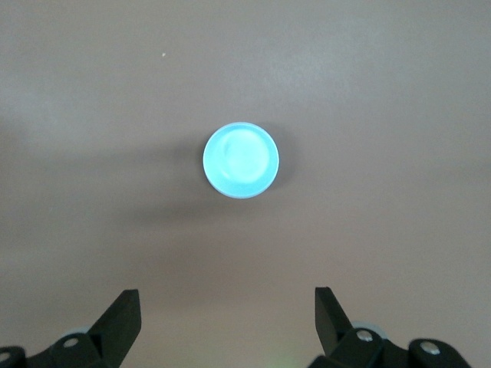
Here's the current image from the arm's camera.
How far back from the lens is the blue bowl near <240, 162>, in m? 0.512 meters
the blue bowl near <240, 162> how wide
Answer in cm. 12.6 centimeters
